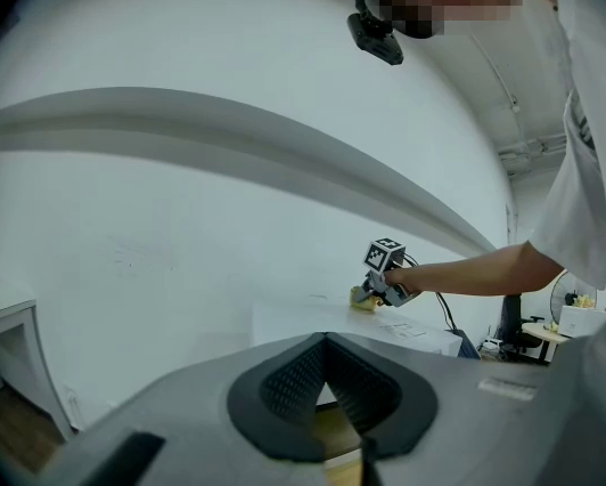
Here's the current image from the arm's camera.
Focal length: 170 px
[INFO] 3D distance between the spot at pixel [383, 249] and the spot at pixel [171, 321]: 26.0 in
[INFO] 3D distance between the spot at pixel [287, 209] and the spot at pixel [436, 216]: 35.2 in
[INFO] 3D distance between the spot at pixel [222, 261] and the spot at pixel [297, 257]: 9.8 in
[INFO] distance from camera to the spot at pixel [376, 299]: 17.1 in
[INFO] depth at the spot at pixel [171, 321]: 17.9 in
